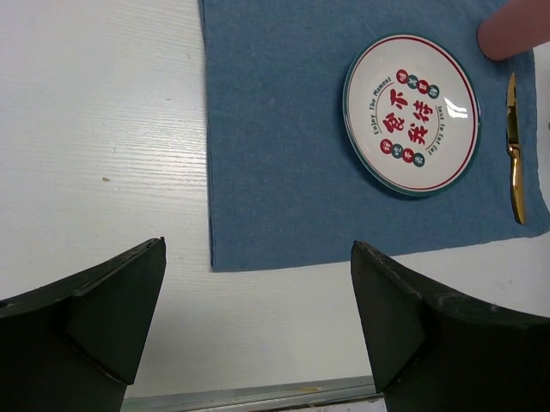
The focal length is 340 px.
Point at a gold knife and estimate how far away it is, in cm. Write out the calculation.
Location: (514, 150)
Opposite edges: (508, 80), (519, 222)
Apparent size = √((519 − 508)² + (222 − 80)²) = 142 px
True size ≈ 20.2 cm
Distance = focal length × true size ÷ apparent size = 340 × 20.2 ÷ 142 = 48.4 cm
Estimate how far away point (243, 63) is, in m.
0.363
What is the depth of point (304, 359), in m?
0.365
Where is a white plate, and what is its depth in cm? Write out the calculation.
Location: (411, 111)
Opposite edges: (381, 38), (441, 190)
Apparent size = √((441 − 381)² + (190 − 38)²) = 163 px
True size ≈ 19.7 cm
Distance = focal length × true size ÷ apparent size = 340 × 19.7 ÷ 163 = 41.1 cm
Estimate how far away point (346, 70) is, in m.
0.399
